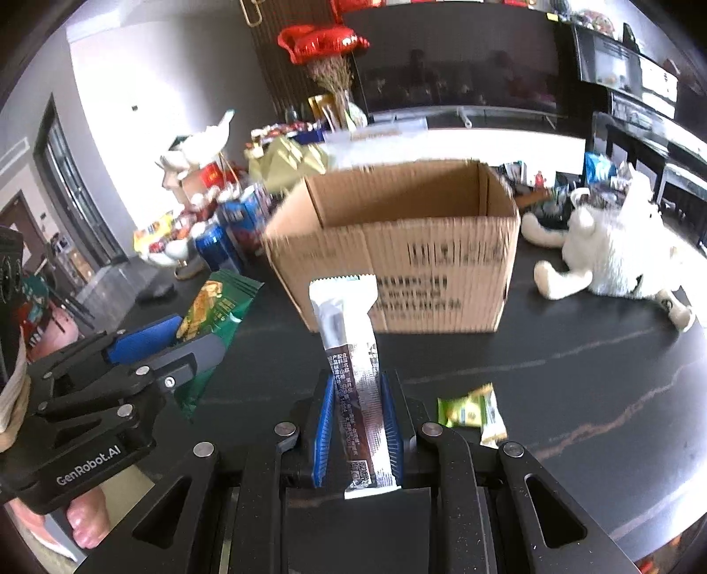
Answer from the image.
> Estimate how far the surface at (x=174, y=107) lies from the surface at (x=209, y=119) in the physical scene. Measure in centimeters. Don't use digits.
Forty-nine centimetres
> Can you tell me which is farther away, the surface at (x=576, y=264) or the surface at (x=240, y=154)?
The surface at (x=240, y=154)
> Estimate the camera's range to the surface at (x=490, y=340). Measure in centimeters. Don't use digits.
Twenty-eight centimetres
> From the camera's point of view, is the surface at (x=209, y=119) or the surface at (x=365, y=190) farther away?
The surface at (x=209, y=119)
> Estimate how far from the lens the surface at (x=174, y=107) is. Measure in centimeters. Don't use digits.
One hundred sixty-two centimetres
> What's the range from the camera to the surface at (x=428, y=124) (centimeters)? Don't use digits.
One hundred seventeen centimetres
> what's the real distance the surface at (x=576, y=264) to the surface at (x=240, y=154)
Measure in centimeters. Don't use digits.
Three hundred thirty centimetres
